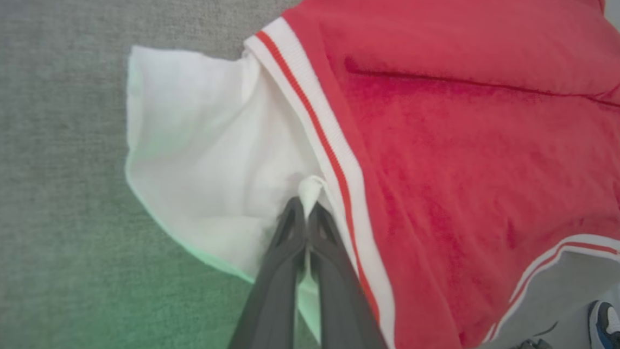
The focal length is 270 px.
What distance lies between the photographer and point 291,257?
7.3 cm

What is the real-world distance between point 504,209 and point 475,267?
0.03 metres

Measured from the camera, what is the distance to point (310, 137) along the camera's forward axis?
0.09 meters

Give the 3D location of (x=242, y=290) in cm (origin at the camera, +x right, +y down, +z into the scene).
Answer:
(-2.4, 4.0, 9.4)

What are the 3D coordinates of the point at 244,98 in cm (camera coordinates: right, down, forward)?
(-2.2, -2.6, 8.9)

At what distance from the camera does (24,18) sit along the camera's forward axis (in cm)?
7.4

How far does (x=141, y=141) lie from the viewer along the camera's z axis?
0.08 m

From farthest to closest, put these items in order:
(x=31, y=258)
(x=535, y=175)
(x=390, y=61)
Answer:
(x=535, y=175) > (x=390, y=61) > (x=31, y=258)

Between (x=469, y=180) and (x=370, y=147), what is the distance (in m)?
0.05

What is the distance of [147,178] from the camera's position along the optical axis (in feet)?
0.26

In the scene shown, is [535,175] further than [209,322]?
Yes

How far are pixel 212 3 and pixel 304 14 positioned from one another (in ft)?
0.12

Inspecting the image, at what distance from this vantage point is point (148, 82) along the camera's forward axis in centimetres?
7.8

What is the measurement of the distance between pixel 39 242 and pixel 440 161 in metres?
0.15

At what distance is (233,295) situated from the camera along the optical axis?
93 millimetres

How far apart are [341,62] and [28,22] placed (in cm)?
10.4

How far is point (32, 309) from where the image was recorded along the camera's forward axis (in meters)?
0.07

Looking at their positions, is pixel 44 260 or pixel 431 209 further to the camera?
pixel 431 209

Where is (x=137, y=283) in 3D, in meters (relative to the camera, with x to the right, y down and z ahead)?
(-0.054, 0.034, 0.083)

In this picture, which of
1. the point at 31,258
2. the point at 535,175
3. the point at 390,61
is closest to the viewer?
the point at 31,258

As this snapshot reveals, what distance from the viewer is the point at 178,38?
0.09m

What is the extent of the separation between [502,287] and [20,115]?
0.19m
